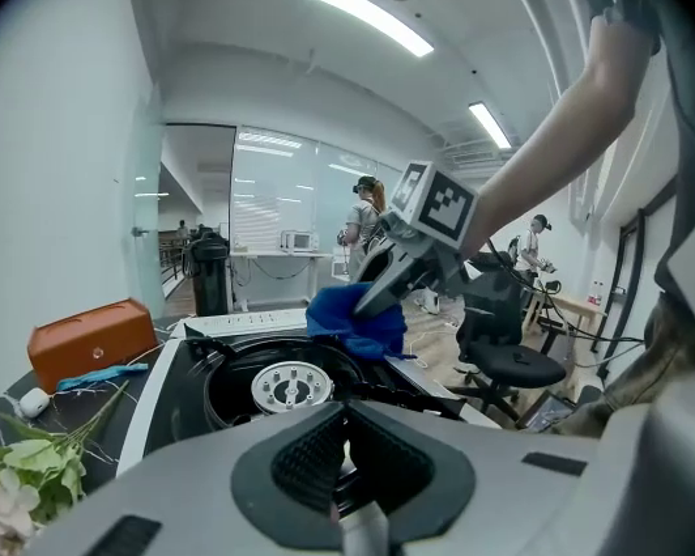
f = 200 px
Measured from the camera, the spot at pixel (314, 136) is 8 feet away.
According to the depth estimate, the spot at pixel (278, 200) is 8 feet from the camera.
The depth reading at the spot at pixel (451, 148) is 11 feet.
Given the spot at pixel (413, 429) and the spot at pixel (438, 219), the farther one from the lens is the spot at pixel (438, 219).
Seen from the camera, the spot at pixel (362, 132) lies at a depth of 9 feet.
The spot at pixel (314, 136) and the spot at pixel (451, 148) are 9 feet apart.
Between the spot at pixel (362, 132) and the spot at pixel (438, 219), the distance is 11 feet.
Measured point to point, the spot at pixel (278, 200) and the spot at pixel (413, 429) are 9 feet apart.
